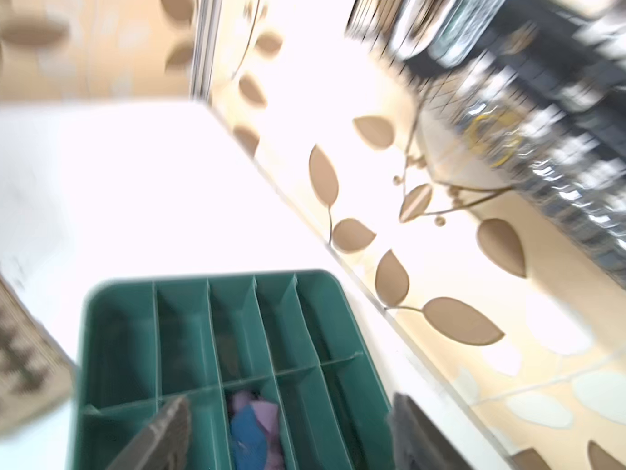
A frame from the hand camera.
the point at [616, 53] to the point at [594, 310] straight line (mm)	297
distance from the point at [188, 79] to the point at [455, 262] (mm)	731
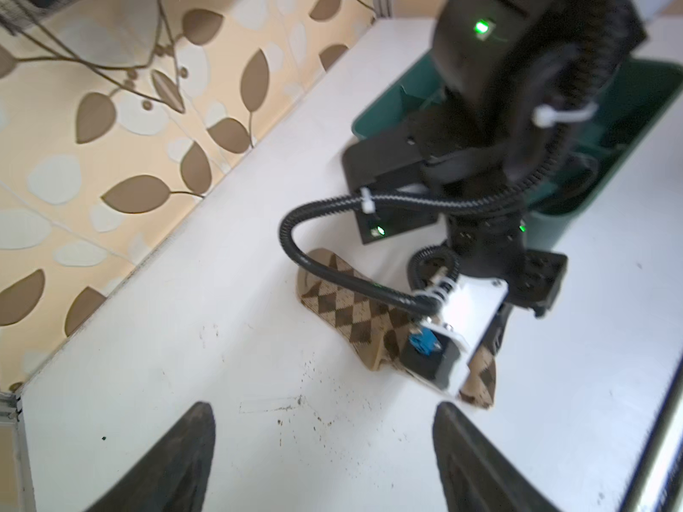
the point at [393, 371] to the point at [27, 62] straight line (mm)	619
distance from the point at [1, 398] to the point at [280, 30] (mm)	870
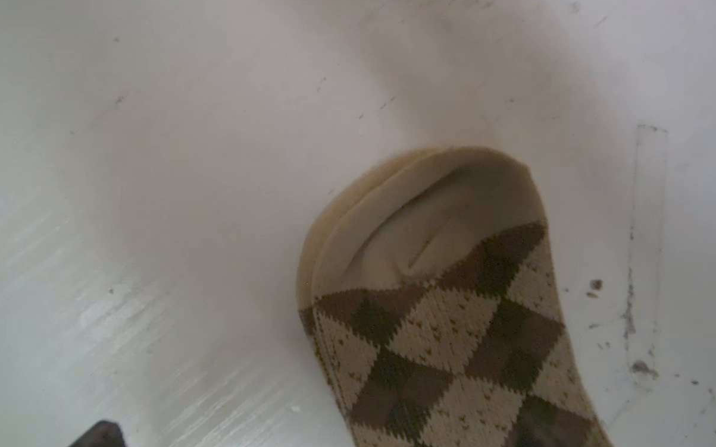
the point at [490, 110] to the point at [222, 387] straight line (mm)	129
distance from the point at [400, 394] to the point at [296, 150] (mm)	83
